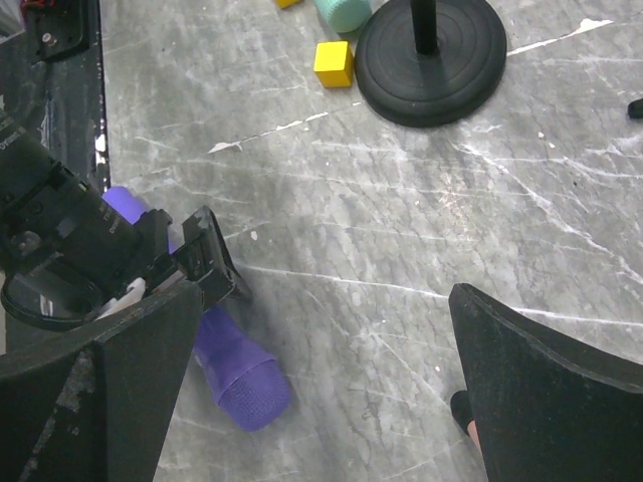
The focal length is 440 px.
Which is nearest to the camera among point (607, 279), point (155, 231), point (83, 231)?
point (83, 231)

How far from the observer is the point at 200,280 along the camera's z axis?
21.8cm

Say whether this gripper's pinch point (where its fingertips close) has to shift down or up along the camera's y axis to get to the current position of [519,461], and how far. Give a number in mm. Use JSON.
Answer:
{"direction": "down", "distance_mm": 29}

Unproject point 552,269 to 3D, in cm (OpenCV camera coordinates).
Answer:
(15.4, 1.9, 28.4)

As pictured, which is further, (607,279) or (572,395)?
(607,279)

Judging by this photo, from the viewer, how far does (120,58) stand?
1.434 feet

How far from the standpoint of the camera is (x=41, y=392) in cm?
7.5

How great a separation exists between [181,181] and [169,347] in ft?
0.927

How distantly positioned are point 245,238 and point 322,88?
139 millimetres

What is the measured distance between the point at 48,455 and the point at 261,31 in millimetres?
388

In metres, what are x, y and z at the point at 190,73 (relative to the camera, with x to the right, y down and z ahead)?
(-0.121, -0.155, 0.407)

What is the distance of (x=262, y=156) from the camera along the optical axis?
14.43 inches

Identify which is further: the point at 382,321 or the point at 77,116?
the point at 77,116

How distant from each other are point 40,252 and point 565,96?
13.32 inches

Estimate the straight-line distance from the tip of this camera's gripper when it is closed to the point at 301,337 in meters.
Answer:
0.185

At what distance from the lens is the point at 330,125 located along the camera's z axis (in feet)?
1.160

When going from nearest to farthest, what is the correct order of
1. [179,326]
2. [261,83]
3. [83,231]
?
[179,326] < [83,231] < [261,83]

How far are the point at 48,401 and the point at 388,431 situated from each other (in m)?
0.258

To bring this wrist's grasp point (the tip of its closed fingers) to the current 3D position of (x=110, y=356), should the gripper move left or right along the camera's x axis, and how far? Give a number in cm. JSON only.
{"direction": "left", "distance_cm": 4.6}

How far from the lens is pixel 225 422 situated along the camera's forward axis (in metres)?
0.331

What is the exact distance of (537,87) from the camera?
310 mm

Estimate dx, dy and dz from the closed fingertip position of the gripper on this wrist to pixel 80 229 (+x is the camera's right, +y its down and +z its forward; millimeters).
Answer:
(-118, -24, 68)

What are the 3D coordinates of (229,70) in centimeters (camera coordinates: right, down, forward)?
(-8.3, -15.3, 39.4)

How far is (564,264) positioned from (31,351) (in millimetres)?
292

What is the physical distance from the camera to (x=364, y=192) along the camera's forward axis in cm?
33.4

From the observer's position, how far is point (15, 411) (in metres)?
0.069

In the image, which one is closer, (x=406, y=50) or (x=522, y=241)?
(x=522, y=241)
